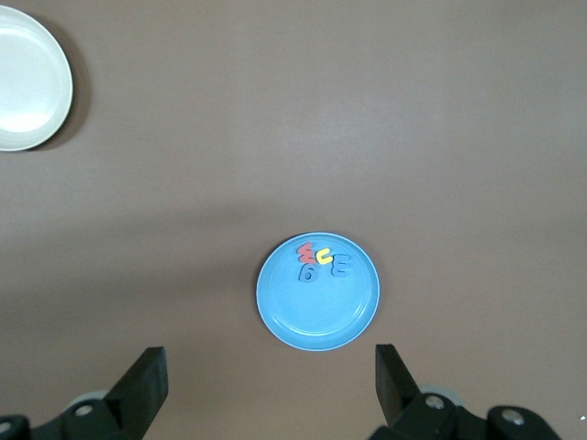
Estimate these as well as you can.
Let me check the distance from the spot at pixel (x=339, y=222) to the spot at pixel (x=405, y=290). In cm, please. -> 16 centimeters
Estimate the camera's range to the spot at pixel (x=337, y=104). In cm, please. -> 55 centimeters
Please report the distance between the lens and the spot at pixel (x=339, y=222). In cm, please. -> 57 centimeters
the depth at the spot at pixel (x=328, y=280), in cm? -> 58 centimeters
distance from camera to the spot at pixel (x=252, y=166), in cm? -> 56 centimeters
